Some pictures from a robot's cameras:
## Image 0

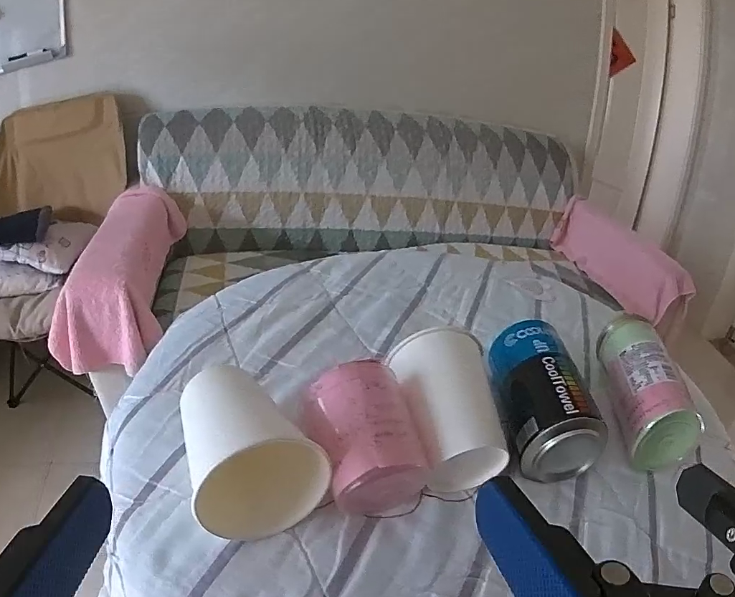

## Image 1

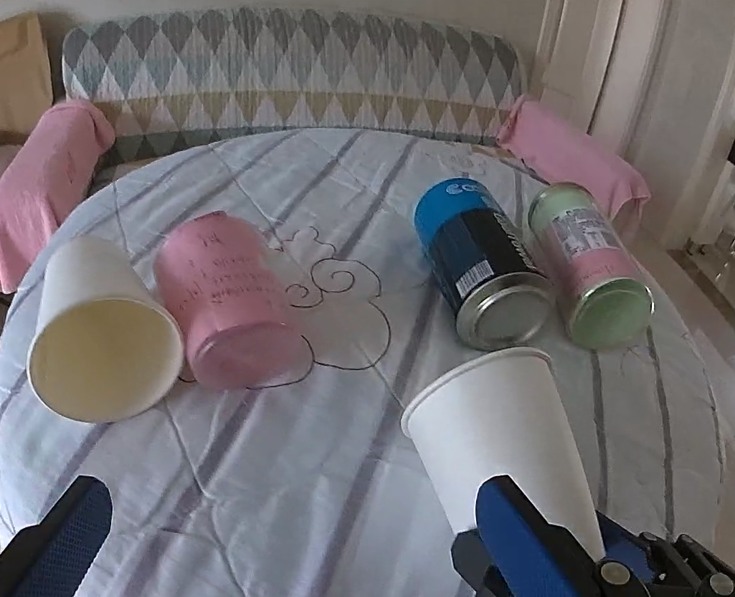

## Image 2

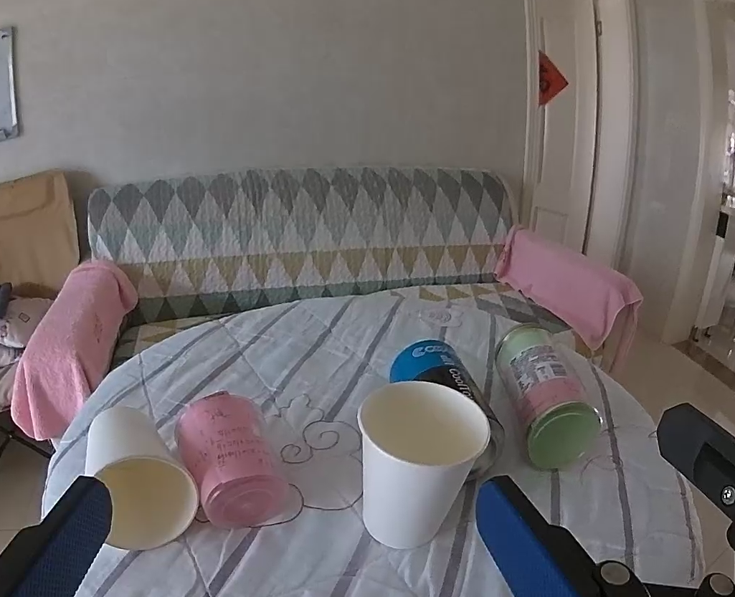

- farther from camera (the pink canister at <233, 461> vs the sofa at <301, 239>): sofa
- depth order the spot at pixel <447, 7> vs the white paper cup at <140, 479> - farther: spot at pixel <447, 7>
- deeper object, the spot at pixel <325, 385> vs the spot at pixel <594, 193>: spot at pixel <594, 193>
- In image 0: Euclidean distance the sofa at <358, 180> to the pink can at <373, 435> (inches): 47.4
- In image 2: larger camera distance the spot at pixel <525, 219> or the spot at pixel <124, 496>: spot at pixel <525, 219>
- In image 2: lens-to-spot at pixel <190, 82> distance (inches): 50.0
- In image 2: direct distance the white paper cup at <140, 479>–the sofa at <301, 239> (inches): 48.6
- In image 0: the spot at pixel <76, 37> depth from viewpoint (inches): 39.9
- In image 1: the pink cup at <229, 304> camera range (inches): 7.2
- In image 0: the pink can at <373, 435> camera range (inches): 8.4
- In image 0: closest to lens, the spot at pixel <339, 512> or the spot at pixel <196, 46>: spot at pixel <339, 512>
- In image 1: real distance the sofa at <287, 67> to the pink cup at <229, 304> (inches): 47.8
